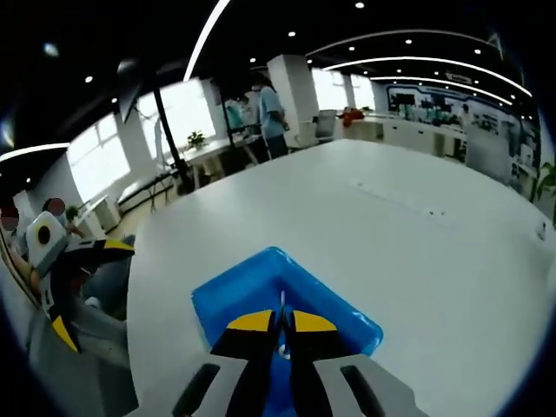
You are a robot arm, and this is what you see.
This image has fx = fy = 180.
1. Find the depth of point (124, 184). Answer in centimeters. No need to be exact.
285
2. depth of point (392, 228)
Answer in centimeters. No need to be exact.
29
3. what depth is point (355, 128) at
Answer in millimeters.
2376
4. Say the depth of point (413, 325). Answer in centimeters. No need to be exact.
14
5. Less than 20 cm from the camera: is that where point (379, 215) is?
No
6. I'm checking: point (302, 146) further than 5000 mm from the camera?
No
